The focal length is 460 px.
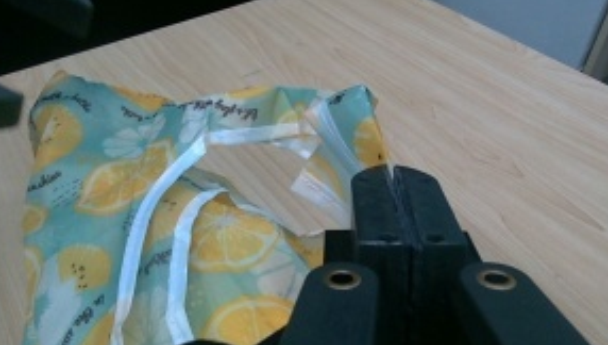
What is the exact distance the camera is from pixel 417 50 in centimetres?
51.5

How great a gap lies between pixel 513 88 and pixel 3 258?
457 millimetres

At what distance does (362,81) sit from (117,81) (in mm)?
247

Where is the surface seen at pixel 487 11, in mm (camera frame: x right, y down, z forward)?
(614, -535, 1484)

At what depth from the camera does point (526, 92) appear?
0.449 m

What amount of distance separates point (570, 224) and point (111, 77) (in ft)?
1.467

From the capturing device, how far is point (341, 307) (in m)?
0.063

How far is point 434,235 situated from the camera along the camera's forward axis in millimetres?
78

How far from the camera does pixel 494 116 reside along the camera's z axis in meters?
0.422

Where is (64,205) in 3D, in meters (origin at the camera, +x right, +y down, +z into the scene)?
(-0.110, 0.015, 0.225)

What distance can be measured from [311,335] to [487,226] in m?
0.303

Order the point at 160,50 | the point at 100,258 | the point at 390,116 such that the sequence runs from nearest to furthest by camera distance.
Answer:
the point at 100,258 < the point at 390,116 < the point at 160,50

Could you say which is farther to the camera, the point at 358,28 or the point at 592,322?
the point at 358,28

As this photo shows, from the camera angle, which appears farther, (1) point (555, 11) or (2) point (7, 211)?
(1) point (555, 11)

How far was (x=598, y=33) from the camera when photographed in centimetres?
128.4

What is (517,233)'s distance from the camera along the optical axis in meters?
0.323

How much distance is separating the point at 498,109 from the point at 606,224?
0.493 ft

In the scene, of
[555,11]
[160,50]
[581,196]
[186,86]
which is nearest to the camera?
[581,196]

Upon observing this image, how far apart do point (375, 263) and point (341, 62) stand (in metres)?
0.443

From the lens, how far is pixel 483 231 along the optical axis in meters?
0.326

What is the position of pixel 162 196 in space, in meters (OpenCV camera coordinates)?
(-0.059, 0.010, 0.202)

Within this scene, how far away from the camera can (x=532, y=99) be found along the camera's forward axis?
0.441 m

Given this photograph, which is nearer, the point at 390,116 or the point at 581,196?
the point at 581,196
